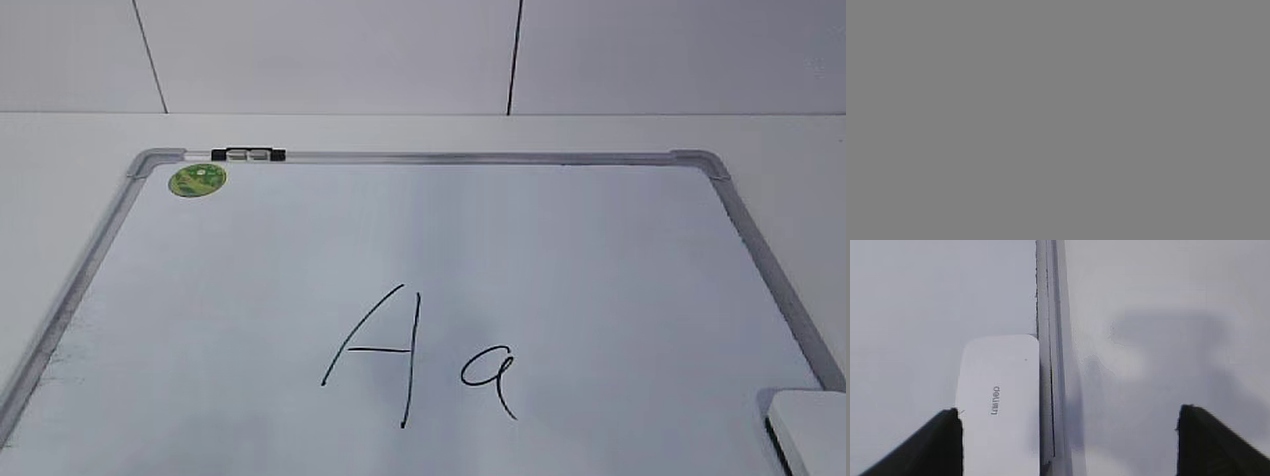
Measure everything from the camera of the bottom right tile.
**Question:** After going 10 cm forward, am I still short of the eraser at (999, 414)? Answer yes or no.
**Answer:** yes

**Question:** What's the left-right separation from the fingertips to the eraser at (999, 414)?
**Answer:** I'd say 4.5 cm to the left.

